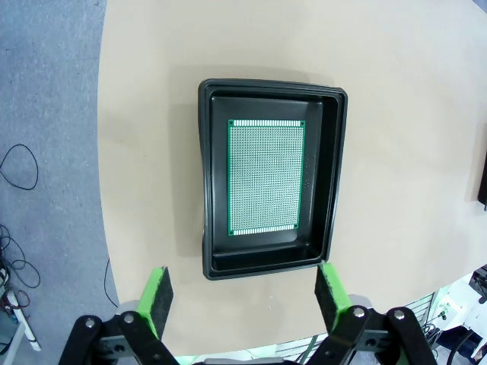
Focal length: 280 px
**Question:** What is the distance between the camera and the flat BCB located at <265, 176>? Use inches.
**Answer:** 10.7 inches.

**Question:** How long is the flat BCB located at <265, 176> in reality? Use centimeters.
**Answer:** 11.7 centimeters.

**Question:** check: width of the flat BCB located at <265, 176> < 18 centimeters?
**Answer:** Yes.

